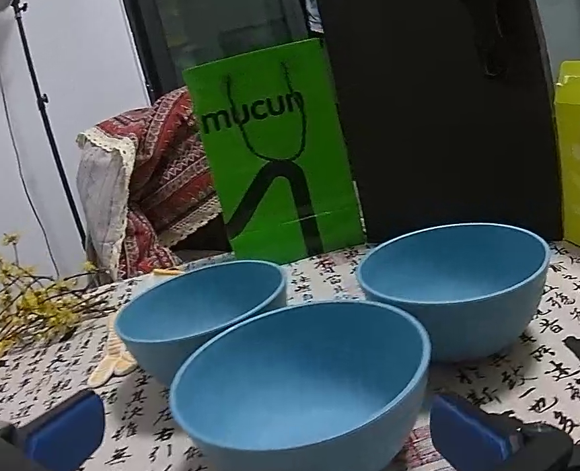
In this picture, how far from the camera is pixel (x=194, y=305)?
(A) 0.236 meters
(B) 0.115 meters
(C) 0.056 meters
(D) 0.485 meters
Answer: (D) 0.485 meters
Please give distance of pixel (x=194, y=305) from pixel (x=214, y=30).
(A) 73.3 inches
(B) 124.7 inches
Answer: (A) 73.3 inches
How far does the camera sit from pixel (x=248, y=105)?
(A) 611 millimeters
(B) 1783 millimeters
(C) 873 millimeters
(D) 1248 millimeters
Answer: (A) 611 millimeters
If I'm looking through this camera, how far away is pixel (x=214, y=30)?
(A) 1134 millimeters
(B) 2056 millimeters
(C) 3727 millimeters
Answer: (B) 2056 millimeters
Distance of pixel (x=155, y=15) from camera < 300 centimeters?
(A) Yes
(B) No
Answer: (A) Yes
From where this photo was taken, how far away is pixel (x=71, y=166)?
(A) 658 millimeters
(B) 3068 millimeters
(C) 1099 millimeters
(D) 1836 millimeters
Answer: (D) 1836 millimeters
